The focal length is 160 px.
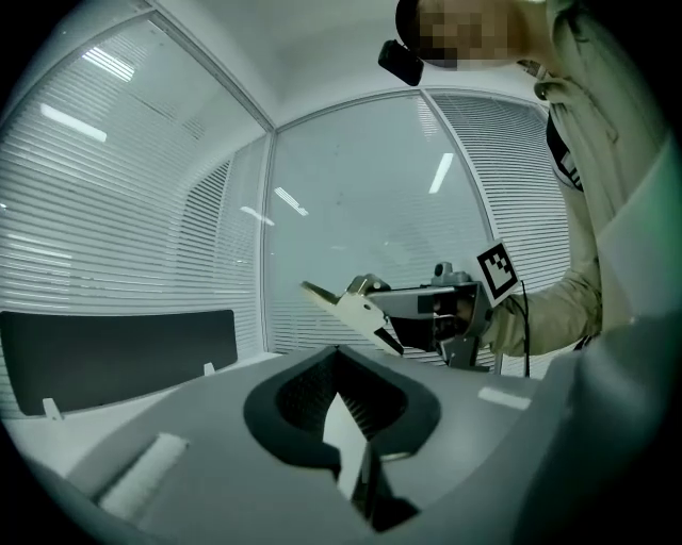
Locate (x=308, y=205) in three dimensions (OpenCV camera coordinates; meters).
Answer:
(-0.178, -0.352, 0.813)

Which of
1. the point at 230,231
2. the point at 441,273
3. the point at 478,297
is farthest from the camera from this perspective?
the point at 230,231

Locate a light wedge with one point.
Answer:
[346, 308]

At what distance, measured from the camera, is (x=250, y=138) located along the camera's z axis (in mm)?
757

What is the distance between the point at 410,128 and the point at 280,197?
87.4 centimetres

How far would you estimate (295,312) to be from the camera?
2.514 ft

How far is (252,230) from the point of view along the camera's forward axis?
2.705 feet

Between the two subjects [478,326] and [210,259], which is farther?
[210,259]

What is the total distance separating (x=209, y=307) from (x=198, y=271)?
146 millimetres

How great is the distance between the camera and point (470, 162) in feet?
1.927

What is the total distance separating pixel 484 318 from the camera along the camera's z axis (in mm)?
140

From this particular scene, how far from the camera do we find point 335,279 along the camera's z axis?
2.393 ft

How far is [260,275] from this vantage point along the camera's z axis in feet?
2.709

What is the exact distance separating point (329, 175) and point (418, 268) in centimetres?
66.7

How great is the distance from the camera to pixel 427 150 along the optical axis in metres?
0.668

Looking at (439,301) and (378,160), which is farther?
(378,160)

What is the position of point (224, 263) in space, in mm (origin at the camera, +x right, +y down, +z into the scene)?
(-529, -38, 631)

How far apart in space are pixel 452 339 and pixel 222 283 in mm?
796
